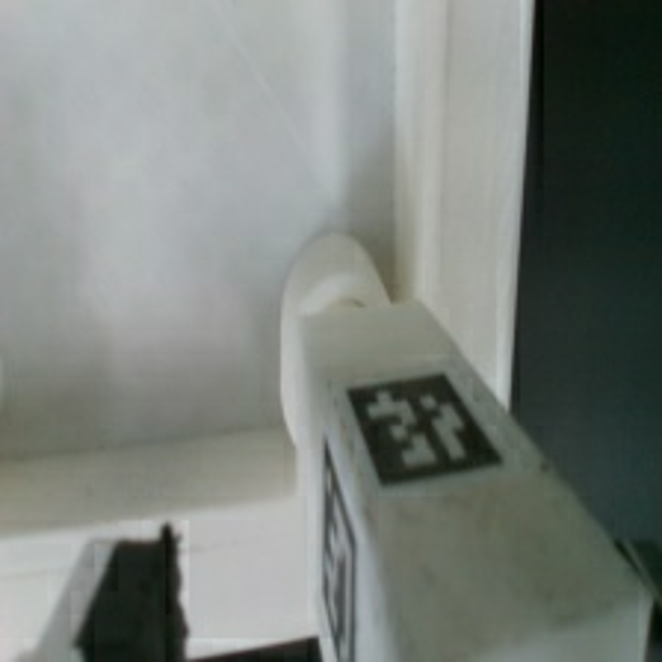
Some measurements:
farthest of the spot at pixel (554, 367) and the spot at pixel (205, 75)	The spot at pixel (554, 367)
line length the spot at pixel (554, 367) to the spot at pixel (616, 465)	1.4 inches
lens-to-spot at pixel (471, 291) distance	4.9 inches
